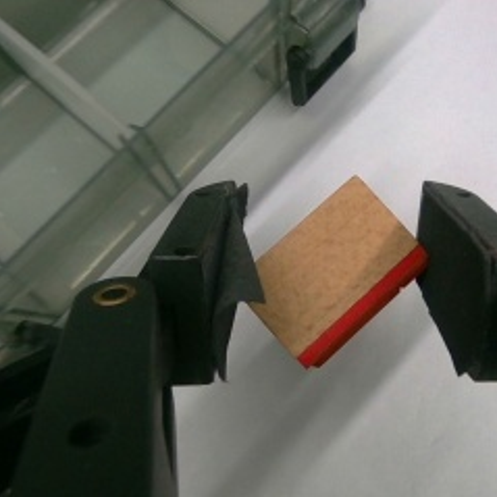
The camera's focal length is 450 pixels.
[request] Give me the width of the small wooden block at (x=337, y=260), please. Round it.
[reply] roughly 2 centimeters
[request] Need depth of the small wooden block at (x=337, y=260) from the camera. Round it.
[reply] roughly 9 centimeters
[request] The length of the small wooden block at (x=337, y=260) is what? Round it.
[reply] roughly 3 centimeters
